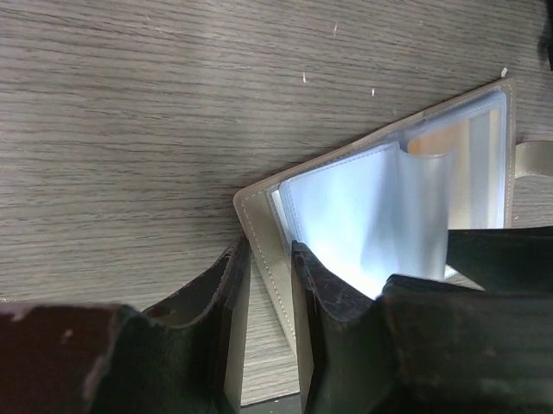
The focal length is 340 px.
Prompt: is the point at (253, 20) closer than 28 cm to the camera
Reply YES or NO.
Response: YES

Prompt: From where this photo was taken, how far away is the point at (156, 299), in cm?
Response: 14.8 cm

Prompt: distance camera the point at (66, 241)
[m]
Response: 0.127 m

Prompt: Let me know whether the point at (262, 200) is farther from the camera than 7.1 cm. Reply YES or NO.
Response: YES

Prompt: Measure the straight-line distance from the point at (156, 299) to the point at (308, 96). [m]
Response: 0.109 m

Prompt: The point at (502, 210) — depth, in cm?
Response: 19.8 cm

